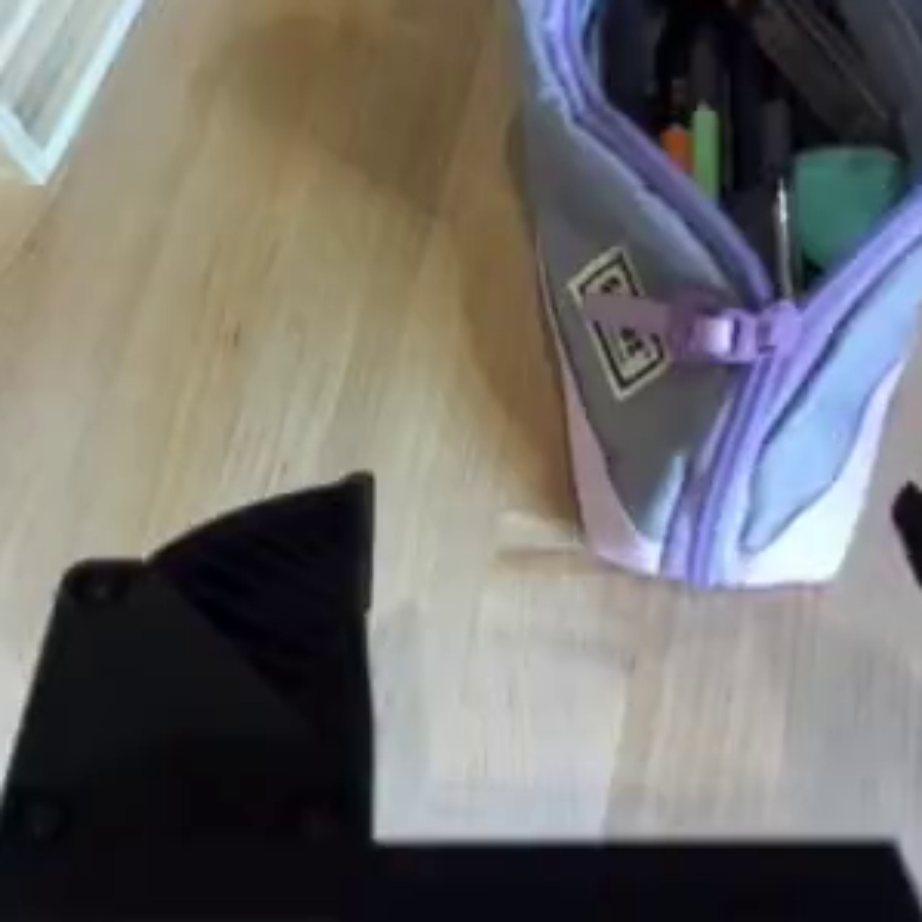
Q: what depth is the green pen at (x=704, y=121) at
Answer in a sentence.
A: The depth is 34.4 cm.
